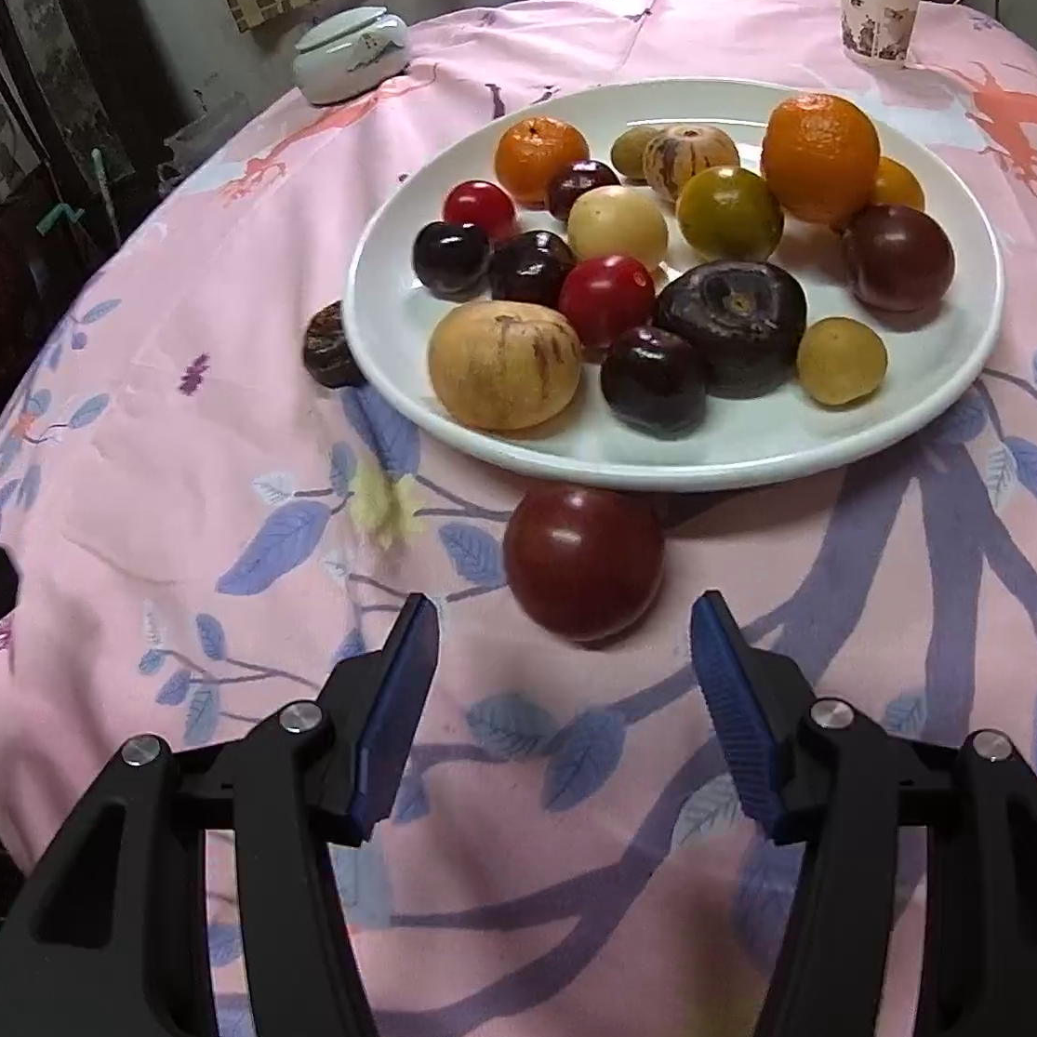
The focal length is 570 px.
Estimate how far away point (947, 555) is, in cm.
13.4
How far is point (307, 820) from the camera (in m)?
0.06
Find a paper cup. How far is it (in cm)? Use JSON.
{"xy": [877, 27], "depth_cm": 28.5}
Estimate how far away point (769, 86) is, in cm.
23.9
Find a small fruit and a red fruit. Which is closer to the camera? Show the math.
Small fruit: pixel (505, 363), depth ≈ 14.8 cm
Red fruit: pixel (582, 551), depth ≈ 12.5 cm
Comparison: 12.5 < 14.8
Answer: red fruit
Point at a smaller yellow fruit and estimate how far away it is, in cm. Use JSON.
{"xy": [897, 186], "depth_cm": 17.0}
